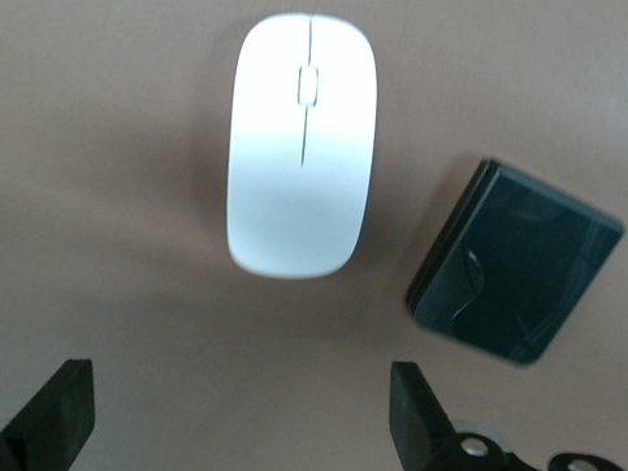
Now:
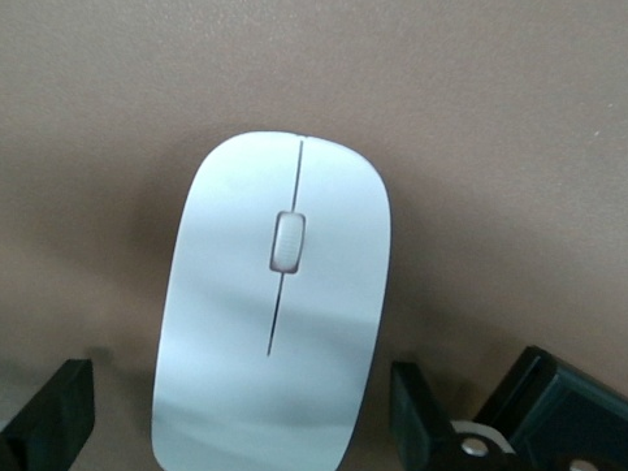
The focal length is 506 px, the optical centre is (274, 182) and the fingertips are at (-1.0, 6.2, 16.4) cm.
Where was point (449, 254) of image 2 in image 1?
[420, 94]
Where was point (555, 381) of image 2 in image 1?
[500, 174]
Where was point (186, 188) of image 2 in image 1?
[235, 63]
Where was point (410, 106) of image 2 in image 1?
out of view
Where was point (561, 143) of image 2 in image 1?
[493, 8]
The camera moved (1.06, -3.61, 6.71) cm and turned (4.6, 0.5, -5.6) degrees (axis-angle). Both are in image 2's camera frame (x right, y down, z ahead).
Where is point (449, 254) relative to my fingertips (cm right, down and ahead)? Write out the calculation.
Same point in image 1: (420, 94)
Lens distortion: small
With the camera's turn undone = (420, 94) rotated by (-4.6, -0.5, 5.6) degrees = (420, 150)
Parallax in y = 150 - 254 = -104 px
Pixels from centre = 150 - 182 = -32 px
Depth = (focal length · move down - pixels from centre · move ahead) / parallax = (506 · (-3.61) - (-32) · 6.71) / (-104) = (-1826.66 - (-214.72)) / (-104) = -1611.94 / (-104) = 15.5 cm
Right of the camera = (x - centre x) · depth / focal length = (449 - 274) · 15.5 / 506 = 5.4 cm
Down from the camera = (y - centre y) · depth / focal length = (254 - 182) · 15.5 / 506 = 2.2 cm
From the fingertips = (right, down, depth) - fingertips = (5.4, 2.2, 15.5) - (-1.0, 6.2, 16.4) = (6.4, -4.0, -0.9) cm
Would closing now pinch that exact spot? no
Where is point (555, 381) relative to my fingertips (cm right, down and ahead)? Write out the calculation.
Same point in image 1: (500, 174)
Lens distortion: small
With the camera's turn undone = (500, 174) rotated by (-4.6, -0.5, 5.6) degrees = (493, 236)
Parallax in y = 236 - 381 = -145 px
Pixels from centre = 236 - 182 = 54 px
Depth = (focal length · move down - pixels from centre · move ahead) / parallax = (506 · (-3.61) - 54 · 6.71) / (-145) = (-1826.66 - 362.34) / (-145) = -2189 / (-145) = 15.1 cm
Right of the camera = (x - centre x) · depth / focal length = (555 - 274) · 15.1 / 506 = 8.4 cm
Down from the camera = (y - centre y) · depth / focal length = (381 - 182) · 15.1 / 506 = 5.9 cm
From the fingertips = (right, down, depth) - fingertips = (8.4, 5.9, 15.1) - (-1.0, 6.2, 16.4) = (9.4, -0.3, -1.3) cm
Would closing now pinch that exact spot? no
